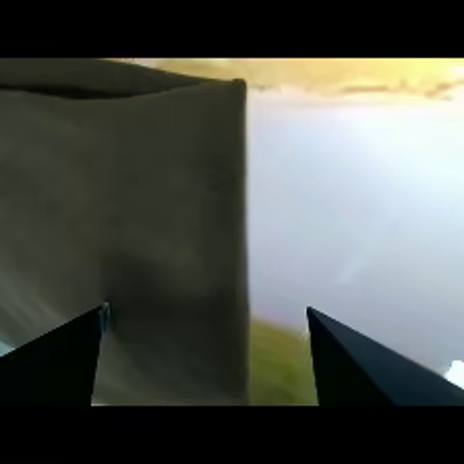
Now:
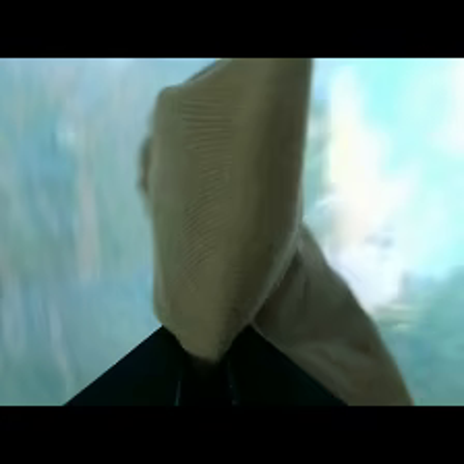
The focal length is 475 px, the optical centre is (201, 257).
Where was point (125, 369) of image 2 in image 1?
on the gripper
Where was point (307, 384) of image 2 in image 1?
on the gripper
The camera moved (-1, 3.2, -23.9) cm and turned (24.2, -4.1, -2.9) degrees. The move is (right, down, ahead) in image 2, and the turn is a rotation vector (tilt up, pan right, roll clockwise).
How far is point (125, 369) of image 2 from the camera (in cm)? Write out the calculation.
In image 1: it moves with the camera, so can't triangulate
Depth: about 14.0 cm
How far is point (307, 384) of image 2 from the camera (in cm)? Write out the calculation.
In image 1: it moves with the camera, so can't triangulate
Depth: about 13.1 cm
